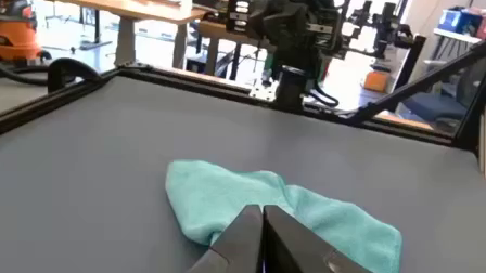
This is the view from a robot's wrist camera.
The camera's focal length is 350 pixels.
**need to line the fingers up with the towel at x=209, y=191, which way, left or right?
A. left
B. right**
A

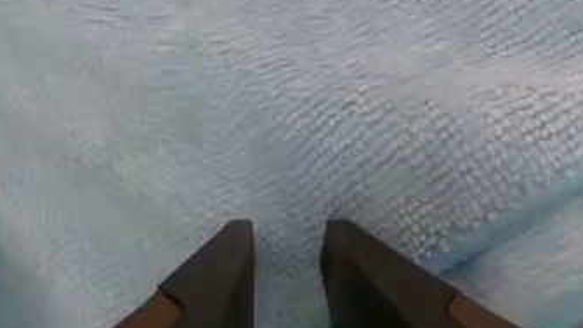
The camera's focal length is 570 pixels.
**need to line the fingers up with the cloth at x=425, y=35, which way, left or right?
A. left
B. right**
B

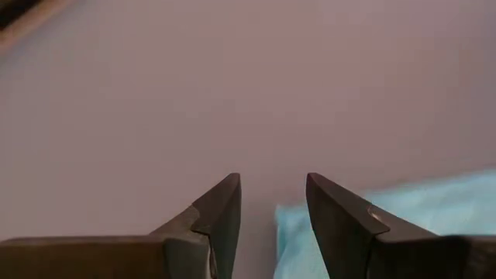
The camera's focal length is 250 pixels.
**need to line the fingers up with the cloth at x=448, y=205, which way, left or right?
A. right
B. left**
A

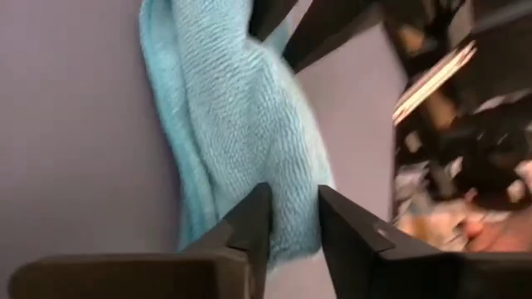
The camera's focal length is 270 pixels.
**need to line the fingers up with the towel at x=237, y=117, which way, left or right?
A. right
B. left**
B

